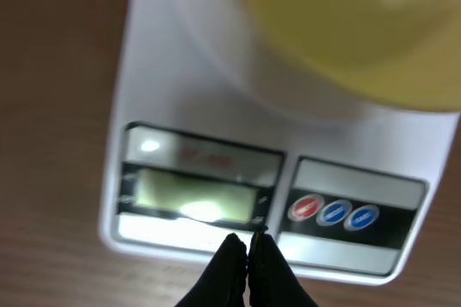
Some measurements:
For an observer opposite the camera and looking at it, does the grey display appear to the left of the coloured buttons @ 333,211?
Answer: No
Sweeping across the picture rightward, which of the grey display or the coloured buttons @ 333,211 gets touched last?
Answer: The coloured buttons
